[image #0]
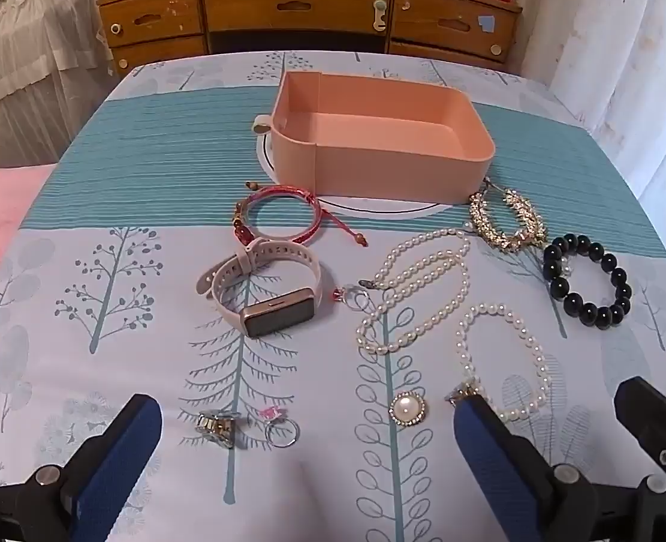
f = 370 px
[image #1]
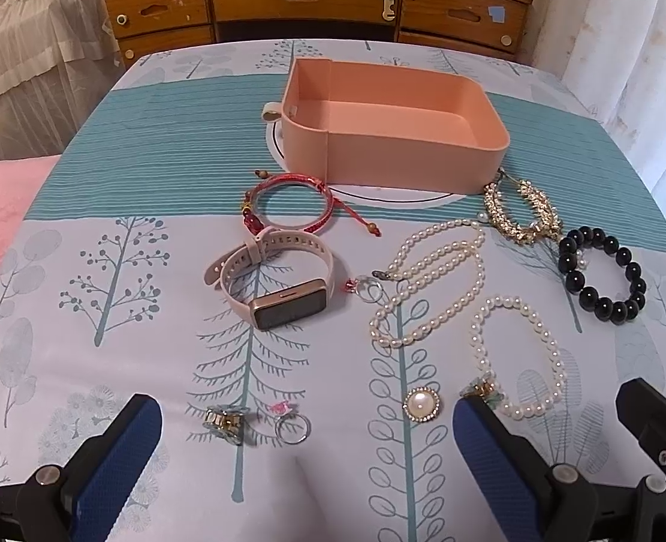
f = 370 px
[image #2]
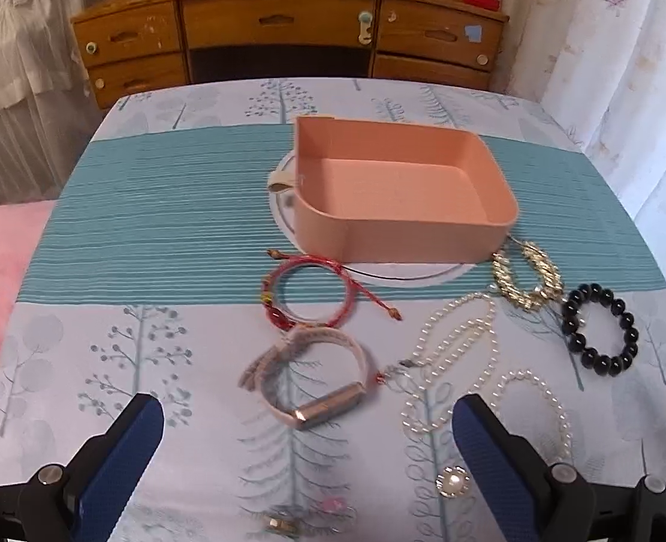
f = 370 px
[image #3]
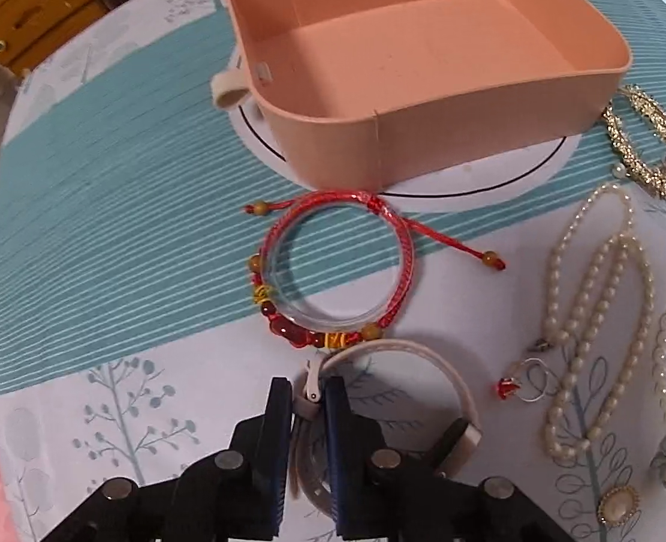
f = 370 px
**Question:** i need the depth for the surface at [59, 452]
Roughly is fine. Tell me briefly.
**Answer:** 14 cm or so.

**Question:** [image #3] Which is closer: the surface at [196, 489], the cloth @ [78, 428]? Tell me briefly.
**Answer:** The surface at [196, 489], by the look of it.

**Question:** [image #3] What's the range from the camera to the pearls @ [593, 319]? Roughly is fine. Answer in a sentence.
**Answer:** Its depth is about 12 cm.

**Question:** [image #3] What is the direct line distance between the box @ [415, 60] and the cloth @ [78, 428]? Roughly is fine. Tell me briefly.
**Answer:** Straight line: 26 cm.

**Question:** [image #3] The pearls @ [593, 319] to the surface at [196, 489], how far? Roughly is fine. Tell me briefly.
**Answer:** Straight line: 15 cm.

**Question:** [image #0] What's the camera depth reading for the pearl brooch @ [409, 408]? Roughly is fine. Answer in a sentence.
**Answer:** The depth is 19 cm.

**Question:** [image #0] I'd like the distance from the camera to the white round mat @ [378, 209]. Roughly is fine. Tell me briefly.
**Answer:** 28 cm, roughly.

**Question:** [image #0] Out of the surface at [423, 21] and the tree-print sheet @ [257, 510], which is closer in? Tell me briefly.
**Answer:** Closer: the tree-print sheet @ [257, 510]

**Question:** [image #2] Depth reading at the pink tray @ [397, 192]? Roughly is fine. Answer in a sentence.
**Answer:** The camera is 33 cm from the pink tray @ [397, 192].

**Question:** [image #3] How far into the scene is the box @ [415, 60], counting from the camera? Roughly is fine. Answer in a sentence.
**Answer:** The box @ [415, 60] sits about 17 cm away.

